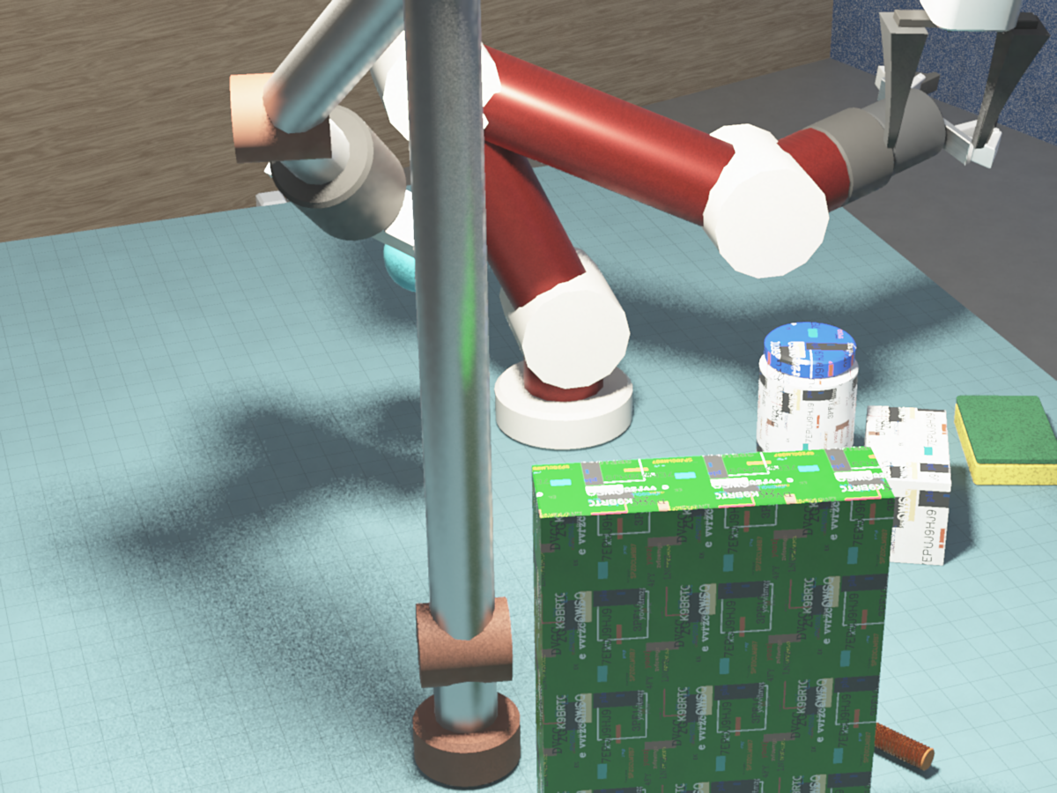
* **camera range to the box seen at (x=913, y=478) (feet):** 4.9
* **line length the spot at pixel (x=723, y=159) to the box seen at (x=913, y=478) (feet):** 0.9
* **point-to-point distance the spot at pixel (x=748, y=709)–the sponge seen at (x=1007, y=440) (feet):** 1.8
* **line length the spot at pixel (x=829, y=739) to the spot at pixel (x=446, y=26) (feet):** 1.5
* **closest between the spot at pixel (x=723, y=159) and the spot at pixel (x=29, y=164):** spot at pixel (x=723, y=159)
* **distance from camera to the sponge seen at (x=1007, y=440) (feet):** 5.4
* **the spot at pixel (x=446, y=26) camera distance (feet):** 3.5
